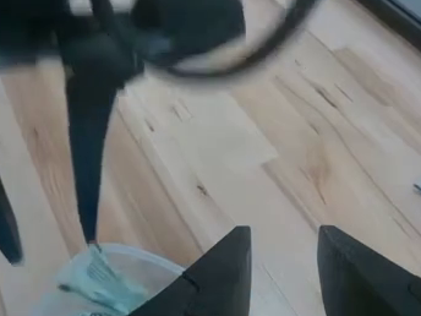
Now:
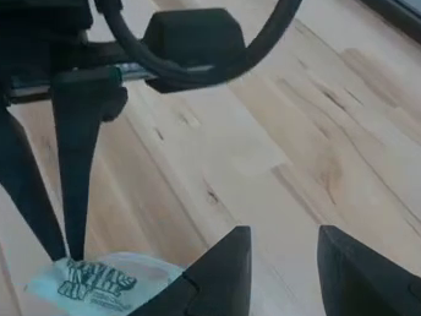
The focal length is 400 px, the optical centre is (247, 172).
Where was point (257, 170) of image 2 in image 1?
[247, 165]
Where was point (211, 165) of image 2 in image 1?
[201, 159]
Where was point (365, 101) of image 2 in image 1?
[357, 99]
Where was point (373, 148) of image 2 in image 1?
[364, 147]
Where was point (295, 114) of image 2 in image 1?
[287, 110]
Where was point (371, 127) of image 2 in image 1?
[362, 126]
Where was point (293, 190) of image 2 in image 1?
[282, 186]
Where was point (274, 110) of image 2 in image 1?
[266, 106]
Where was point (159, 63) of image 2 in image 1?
moved
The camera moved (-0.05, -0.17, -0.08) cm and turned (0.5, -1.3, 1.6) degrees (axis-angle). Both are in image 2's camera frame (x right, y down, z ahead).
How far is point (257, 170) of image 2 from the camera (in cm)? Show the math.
Match in image 1: (247, 165)
Lens distortion: small
Without the rotation = (247, 165) rotated by (-0.5, 1.3, -1.6) degrees = (256, 168)
Disparity in y = 168 - 170 = -2 px, too small to triangulate
Depth by eye ~ 32.7 cm
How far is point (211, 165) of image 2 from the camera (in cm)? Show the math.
Match in image 1: (201, 159)
Lens distortion: small
Without the rotation = (201, 159) rotated by (-0.5, 1.3, -1.6) degrees = (210, 164)
Disparity in x = 210 - 211 = -1 px, too small to triangulate
Depth by eye ~ 32.6 cm
